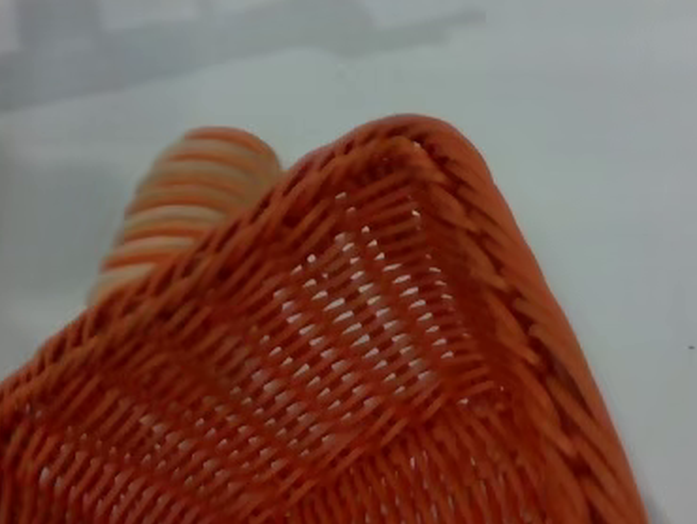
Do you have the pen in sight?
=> Nope.
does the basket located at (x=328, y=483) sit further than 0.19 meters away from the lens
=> Yep.
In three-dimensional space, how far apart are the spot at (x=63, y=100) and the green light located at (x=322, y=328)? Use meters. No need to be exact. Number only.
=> Not in the image.
